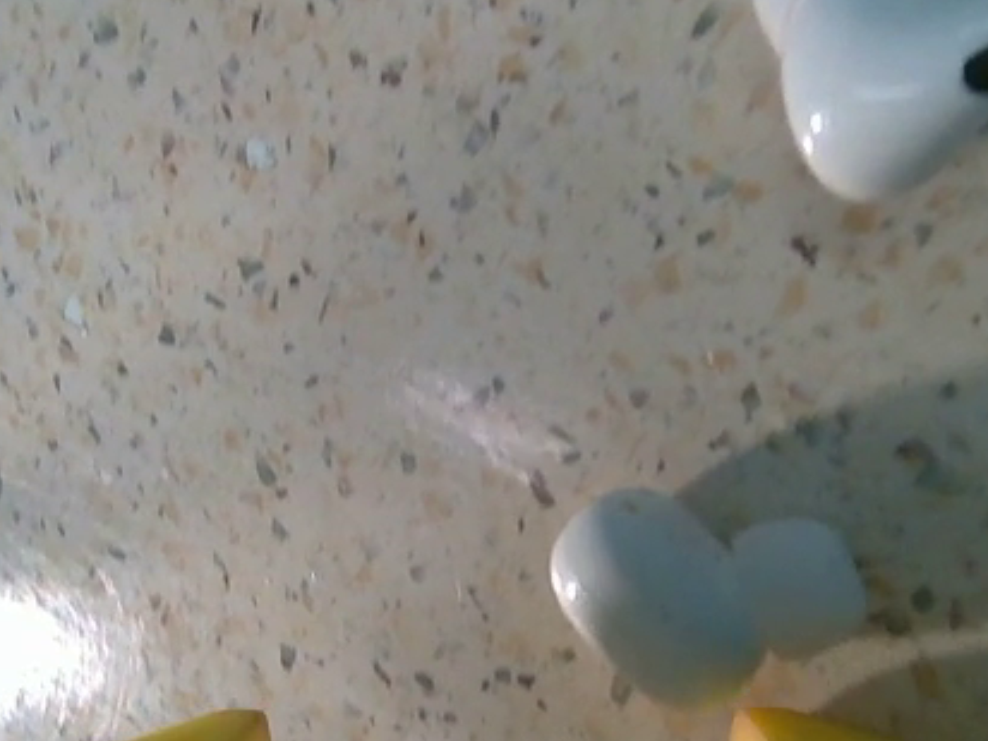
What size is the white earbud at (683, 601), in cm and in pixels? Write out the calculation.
Real span ≈ 2.8 cm
Endpoints: (552, 576), (849, 633)
Span in the image = sqrt((849 - 552)^2 + (633 - 576)^2) = 302 px
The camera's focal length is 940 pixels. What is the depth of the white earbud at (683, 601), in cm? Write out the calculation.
Distance = focal length * real span / span in the image = 940 * 2.8 / 302 = 8.7 cm
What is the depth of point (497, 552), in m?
0.104
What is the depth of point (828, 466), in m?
0.085
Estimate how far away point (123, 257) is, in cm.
12.6
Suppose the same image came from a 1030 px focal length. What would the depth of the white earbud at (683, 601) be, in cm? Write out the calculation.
Distance = focal length * real span / span in the image = 1030 * 2.8 / 302 = 9.5 cm
